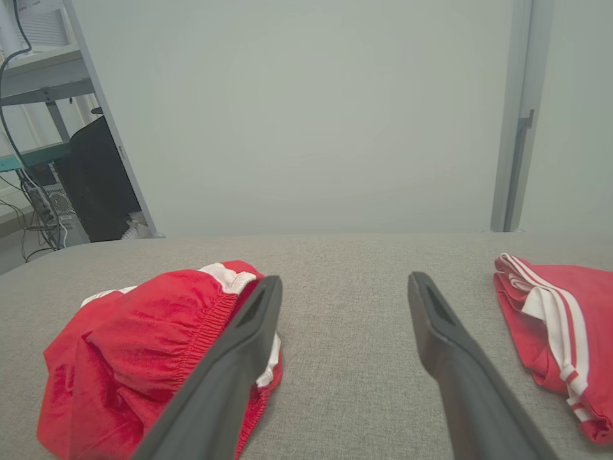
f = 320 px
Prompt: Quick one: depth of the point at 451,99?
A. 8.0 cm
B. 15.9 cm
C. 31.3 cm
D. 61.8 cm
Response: D.

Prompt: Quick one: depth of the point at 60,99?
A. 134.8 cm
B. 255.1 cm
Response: A.

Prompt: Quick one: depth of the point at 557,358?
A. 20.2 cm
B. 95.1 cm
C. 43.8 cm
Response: A.

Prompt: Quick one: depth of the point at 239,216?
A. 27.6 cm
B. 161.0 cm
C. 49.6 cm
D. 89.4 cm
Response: D.

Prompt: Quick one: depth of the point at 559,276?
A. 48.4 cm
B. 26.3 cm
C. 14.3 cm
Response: B.

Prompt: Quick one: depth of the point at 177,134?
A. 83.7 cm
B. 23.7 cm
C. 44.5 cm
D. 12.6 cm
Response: A.

